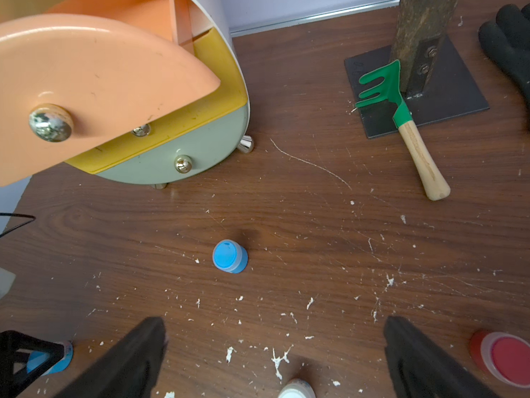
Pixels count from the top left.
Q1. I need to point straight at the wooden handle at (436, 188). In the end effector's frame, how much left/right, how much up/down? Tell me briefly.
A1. Move 189 mm to the right and 23 mm down.

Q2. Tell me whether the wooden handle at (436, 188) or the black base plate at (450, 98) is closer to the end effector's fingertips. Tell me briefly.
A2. It would be the wooden handle.

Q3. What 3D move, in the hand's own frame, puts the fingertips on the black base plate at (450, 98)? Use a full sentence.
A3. It's 243 mm to the right, 54 mm up and 271 mm forward in the gripper's frame.

